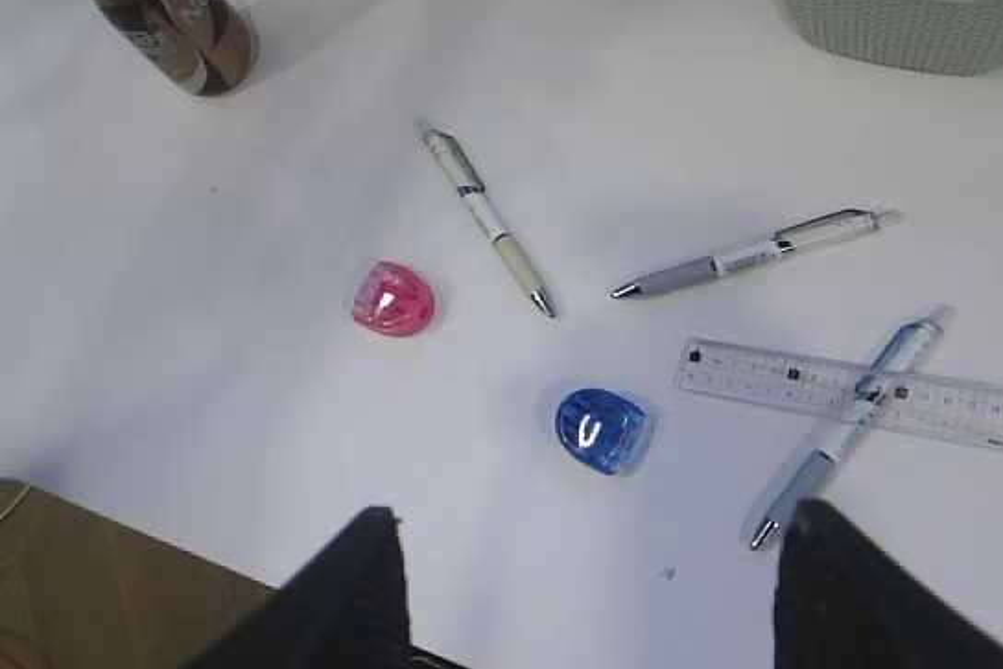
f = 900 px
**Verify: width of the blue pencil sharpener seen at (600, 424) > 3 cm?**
Yep

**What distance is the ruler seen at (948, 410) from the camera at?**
414 mm

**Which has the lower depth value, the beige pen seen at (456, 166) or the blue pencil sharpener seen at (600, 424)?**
The blue pencil sharpener

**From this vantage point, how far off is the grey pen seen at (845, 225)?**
457 mm

